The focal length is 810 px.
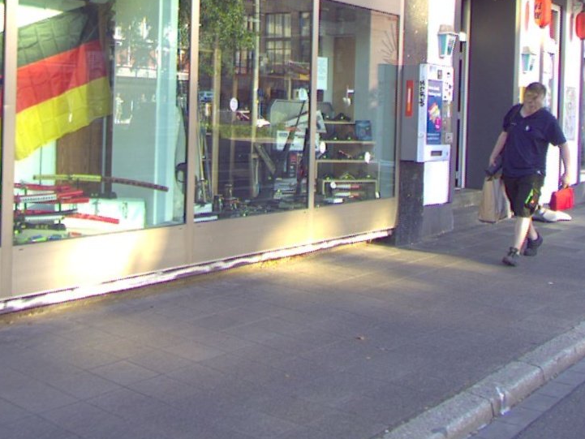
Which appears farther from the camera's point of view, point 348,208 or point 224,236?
point 348,208

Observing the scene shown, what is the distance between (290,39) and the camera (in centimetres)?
1011

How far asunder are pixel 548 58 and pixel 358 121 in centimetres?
512

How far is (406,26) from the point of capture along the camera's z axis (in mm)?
8993

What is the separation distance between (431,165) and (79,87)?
16.5 feet

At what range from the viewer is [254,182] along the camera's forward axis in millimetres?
8327

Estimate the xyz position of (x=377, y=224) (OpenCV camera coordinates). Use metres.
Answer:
(0.86, 0.03, 8.79)

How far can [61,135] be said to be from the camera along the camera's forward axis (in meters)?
6.21

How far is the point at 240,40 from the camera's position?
10509 millimetres

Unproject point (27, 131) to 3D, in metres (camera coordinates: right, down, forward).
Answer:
(-1.98, -0.62, 5.84)

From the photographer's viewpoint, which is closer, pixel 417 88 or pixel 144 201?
pixel 144 201

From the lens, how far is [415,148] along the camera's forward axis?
9.12 meters

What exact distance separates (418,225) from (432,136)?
3.45ft

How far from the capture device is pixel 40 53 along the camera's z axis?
591 centimetres

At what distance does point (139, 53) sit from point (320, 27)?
11.7 feet

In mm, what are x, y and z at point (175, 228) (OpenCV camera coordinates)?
(-870, 71, 6038)

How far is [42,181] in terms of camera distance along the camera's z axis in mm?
6107

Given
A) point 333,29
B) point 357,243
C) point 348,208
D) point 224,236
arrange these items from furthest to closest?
point 333,29 → point 357,243 → point 348,208 → point 224,236

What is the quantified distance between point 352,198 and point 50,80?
3.44 m

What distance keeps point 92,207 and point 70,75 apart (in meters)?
1.09

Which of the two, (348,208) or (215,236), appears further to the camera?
(348,208)

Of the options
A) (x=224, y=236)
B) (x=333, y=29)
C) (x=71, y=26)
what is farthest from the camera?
(x=333, y=29)

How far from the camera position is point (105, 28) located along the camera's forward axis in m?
6.41
